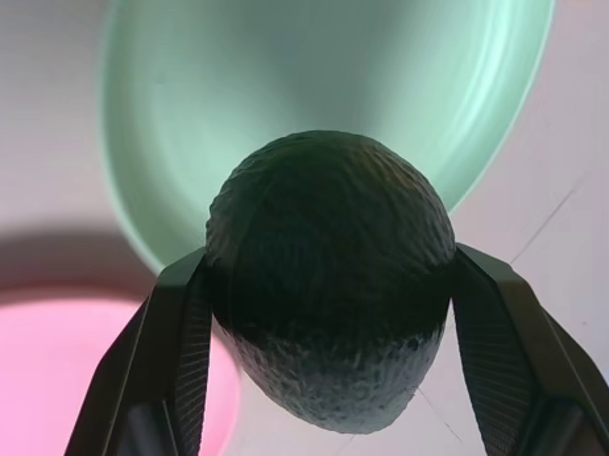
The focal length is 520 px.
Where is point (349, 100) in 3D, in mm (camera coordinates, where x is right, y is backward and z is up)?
(18, -207, 50)

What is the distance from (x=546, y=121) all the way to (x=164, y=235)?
227mm

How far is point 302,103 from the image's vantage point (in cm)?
19.5

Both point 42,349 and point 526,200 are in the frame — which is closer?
point 42,349

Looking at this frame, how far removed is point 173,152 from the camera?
0.585ft

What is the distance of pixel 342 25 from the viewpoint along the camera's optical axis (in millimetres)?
188

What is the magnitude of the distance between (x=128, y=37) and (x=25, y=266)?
85 millimetres

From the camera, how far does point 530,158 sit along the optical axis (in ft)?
1.02

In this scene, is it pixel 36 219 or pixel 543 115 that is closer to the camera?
pixel 36 219

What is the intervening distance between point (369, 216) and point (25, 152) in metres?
0.12

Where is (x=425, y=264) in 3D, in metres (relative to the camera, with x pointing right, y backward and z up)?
(0.023, -0.100, -0.007)

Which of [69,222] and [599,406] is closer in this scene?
[599,406]

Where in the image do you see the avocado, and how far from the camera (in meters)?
[330, 280], 0.094 meters

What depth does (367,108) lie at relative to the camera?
0.21 meters

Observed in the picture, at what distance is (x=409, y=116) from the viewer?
22.8cm

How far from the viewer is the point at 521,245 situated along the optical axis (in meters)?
0.36

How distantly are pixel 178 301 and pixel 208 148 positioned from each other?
0.332 ft

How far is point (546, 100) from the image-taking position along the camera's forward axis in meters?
0.29
